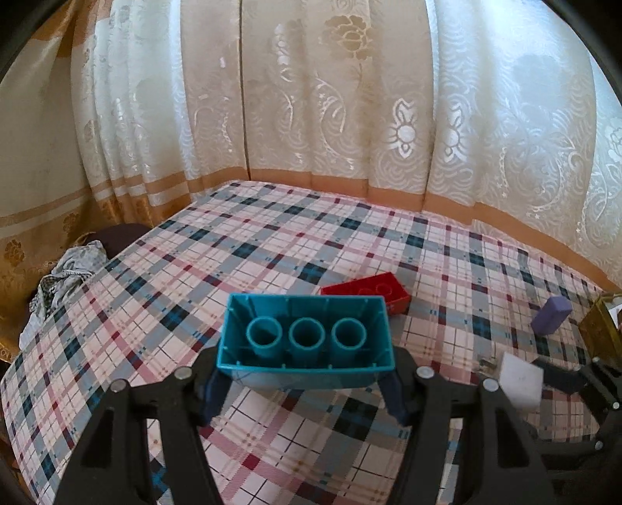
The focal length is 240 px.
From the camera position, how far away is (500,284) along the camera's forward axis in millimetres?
200

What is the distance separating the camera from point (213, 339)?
0.554 ft

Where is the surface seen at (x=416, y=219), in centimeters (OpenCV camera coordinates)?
(15.6, -6.4, 30.1)

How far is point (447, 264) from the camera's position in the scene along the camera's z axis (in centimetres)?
22.9

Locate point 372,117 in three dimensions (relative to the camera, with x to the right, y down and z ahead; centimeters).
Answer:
(9.2, -20.1, 26.7)

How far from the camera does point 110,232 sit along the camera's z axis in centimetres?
64.9

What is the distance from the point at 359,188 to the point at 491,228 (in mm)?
223

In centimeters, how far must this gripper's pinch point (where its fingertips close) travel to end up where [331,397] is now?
5.2

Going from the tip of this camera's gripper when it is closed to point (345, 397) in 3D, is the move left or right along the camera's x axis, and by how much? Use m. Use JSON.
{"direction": "right", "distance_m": 0.026}

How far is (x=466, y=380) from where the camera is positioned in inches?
5.05

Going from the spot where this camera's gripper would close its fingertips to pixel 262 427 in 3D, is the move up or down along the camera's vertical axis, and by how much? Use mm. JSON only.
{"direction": "down", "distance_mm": 63}

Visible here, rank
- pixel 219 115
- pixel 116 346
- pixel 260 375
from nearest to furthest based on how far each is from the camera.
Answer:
pixel 260 375 → pixel 116 346 → pixel 219 115

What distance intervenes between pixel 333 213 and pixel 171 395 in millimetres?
295

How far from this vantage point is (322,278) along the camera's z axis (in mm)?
220

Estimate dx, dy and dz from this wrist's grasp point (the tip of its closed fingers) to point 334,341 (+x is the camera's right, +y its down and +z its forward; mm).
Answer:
(11, -8, -48)

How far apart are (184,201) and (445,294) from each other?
591 mm

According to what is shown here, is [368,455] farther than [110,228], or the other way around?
[110,228]

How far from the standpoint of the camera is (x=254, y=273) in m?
0.228

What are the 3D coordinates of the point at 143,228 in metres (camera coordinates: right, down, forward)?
(-0.527, -0.122, 0.642)

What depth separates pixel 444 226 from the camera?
11.28 inches

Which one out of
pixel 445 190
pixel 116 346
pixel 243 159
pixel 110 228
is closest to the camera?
pixel 116 346

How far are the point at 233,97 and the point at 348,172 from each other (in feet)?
0.795

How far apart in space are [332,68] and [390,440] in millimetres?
400

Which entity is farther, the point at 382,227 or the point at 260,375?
the point at 382,227

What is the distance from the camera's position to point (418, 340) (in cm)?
16.1

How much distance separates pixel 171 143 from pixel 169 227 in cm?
26.8

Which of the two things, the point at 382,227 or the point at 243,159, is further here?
the point at 243,159
